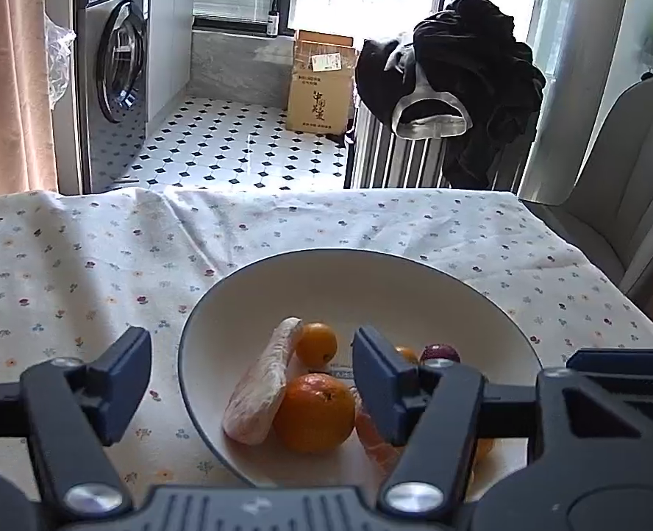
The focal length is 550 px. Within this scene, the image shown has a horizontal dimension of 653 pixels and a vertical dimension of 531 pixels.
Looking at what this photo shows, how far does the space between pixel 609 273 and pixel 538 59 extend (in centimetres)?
70.0

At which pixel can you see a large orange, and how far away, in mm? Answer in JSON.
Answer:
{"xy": [315, 413], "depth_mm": 259}

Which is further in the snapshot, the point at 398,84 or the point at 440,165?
the point at 440,165

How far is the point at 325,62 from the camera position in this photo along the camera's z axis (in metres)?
2.333

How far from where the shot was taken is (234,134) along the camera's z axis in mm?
2400

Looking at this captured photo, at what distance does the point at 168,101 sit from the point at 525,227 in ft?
7.174

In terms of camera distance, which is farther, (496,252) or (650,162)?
(650,162)

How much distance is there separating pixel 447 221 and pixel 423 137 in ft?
2.479

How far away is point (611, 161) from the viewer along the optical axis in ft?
3.766

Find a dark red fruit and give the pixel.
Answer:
[437, 351]

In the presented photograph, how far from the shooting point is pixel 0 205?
413mm

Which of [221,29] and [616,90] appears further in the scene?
[221,29]

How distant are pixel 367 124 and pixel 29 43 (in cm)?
81.7

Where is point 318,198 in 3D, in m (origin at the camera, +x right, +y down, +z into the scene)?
(-0.008, -0.062, 0.509)

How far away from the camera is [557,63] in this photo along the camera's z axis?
120.1 cm

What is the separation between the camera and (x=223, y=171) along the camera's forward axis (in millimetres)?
2078

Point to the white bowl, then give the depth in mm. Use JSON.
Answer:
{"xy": [445, 280], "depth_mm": 364}

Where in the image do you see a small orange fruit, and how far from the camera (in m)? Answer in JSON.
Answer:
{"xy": [318, 343], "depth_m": 0.319}

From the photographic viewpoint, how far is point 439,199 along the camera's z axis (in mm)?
542

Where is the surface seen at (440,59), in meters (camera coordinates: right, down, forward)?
(0.262, -0.450, 1.139)

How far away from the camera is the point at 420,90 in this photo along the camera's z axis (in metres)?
1.166
